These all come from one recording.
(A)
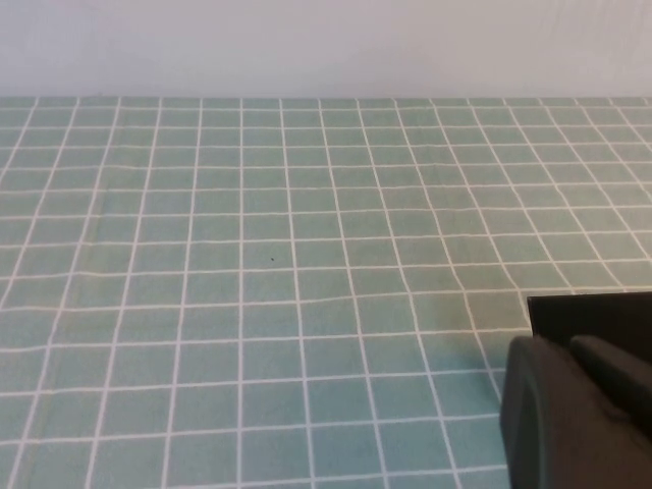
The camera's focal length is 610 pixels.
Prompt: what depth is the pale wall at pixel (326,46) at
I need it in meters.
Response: ~0.712 m

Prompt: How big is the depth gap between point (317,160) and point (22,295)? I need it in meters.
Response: ~0.151 m

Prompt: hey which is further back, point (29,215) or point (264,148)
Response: point (264,148)

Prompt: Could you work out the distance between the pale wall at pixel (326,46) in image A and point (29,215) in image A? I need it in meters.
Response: ~0.369 m

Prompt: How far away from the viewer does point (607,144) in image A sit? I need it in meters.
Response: ~0.687 m

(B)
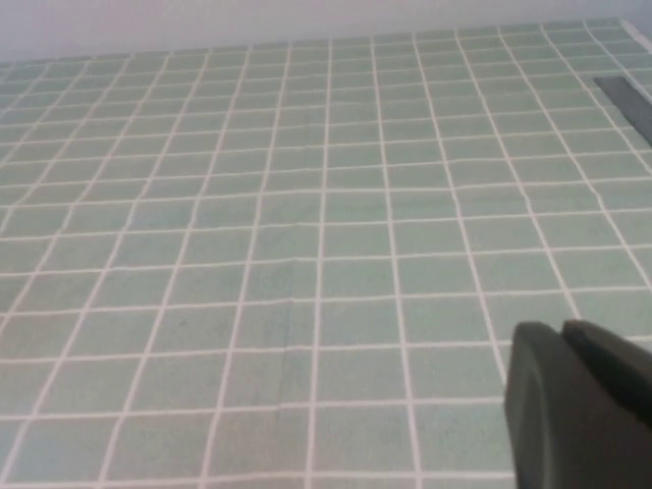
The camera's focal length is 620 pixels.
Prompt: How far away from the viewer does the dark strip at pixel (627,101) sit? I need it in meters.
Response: ~0.570 m

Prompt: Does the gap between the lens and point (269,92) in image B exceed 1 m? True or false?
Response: false

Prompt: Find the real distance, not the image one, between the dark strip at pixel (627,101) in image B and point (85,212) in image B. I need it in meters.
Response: ~0.486 m

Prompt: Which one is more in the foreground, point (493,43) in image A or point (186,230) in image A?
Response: point (186,230) in image A

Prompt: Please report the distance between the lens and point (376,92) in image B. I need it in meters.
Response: ~0.642 m

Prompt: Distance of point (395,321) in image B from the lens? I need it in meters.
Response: ~0.367 m

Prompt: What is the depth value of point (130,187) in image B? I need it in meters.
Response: ~0.527 m

